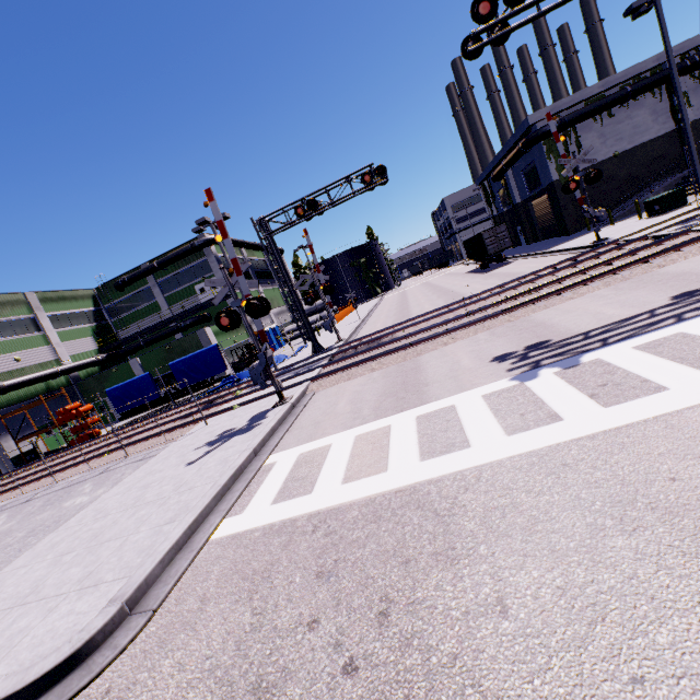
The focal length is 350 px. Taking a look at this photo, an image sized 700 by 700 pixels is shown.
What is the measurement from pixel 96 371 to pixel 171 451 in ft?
112

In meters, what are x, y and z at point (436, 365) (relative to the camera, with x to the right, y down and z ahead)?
(2.57, 0.47, 10.34)

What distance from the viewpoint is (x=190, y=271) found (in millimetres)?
40062

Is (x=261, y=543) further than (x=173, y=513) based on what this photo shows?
No

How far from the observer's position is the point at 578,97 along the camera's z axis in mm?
28531

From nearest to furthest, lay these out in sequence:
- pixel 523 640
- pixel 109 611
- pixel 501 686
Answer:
pixel 501 686
pixel 523 640
pixel 109 611

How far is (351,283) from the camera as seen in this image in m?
79.8

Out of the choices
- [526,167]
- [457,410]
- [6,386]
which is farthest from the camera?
[526,167]

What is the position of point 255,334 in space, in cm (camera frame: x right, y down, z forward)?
(-329, -55, 1216)

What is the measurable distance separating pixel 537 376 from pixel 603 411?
1.98 m

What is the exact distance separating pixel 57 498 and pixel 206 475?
33.9 ft

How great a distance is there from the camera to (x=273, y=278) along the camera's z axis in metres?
54.7

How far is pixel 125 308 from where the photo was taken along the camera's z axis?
42250mm

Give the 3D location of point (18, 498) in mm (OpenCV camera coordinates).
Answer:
(-15382, 6868, 16219)

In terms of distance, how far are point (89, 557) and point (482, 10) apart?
15372 millimetres

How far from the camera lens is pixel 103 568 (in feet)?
19.4

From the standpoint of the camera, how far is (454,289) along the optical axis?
2912 centimetres

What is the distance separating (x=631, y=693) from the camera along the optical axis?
2152 mm

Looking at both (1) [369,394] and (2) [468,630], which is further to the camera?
(1) [369,394]

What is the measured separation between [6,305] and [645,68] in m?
58.2

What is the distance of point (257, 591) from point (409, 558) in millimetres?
1967

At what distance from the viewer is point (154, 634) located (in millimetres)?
4289

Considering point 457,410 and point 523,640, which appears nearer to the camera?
point 523,640
